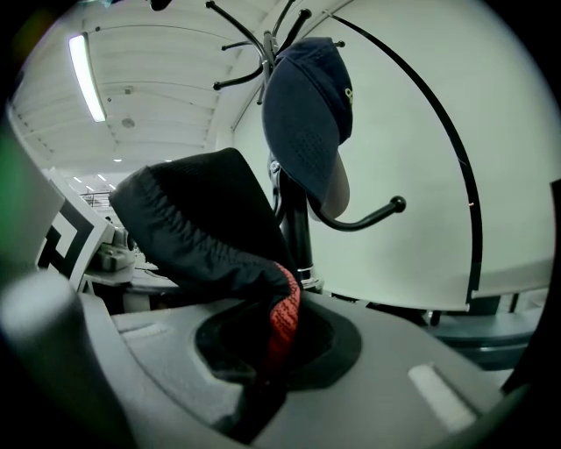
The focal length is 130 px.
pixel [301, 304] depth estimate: 8.4 centimetres
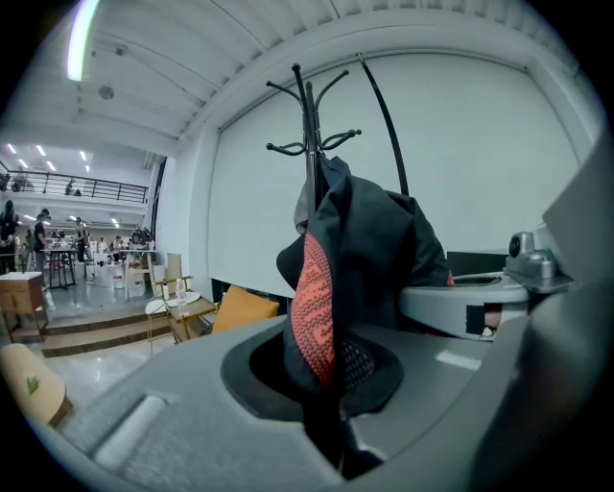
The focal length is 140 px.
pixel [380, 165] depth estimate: 65.3 centimetres
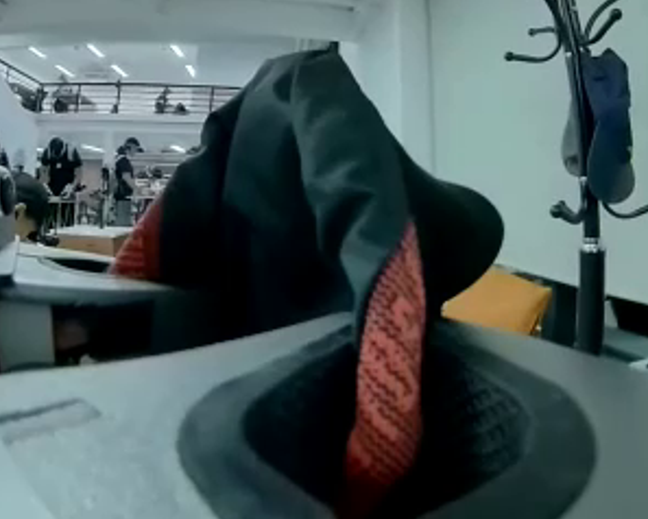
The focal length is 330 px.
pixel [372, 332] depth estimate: 8.9 centimetres
